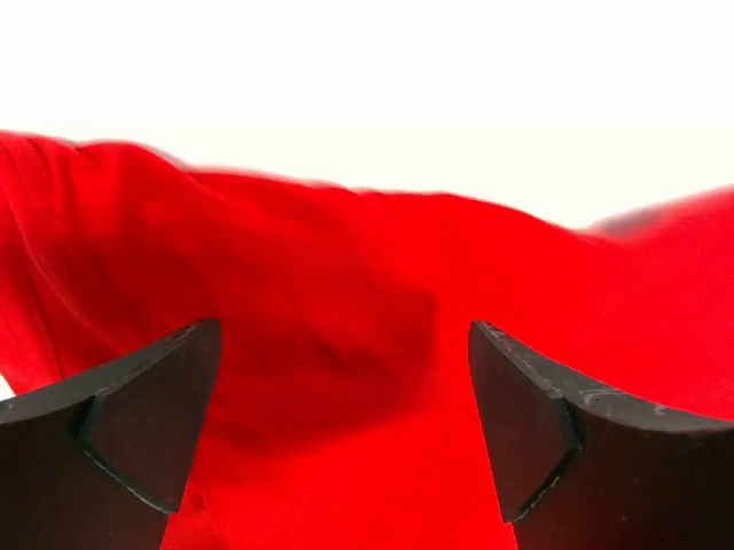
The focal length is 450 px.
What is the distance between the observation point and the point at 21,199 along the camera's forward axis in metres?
0.138

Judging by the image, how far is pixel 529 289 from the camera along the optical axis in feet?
0.602

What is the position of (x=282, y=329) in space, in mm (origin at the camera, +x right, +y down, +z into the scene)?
(-28, 19, 168)

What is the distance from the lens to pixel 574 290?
187mm

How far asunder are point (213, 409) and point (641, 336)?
186mm

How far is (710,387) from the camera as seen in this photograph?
0.214m

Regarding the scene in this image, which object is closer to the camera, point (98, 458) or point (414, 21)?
point (98, 458)

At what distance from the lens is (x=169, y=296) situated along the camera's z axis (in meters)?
0.159

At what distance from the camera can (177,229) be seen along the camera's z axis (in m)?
0.150

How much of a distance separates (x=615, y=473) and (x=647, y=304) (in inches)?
6.38

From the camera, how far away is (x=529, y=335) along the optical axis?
0.620 ft

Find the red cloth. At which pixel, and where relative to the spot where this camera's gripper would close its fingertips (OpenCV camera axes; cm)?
(345, 298), offset (0.1, -1.0, 1.8)

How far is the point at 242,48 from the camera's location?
135 mm

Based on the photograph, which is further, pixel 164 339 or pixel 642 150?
pixel 642 150

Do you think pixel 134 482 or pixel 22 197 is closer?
pixel 134 482

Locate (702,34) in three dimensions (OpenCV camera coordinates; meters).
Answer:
(0.126, -0.089, 0.163)

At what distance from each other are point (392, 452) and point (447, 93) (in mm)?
143

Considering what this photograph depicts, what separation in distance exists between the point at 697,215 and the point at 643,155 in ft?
0.134
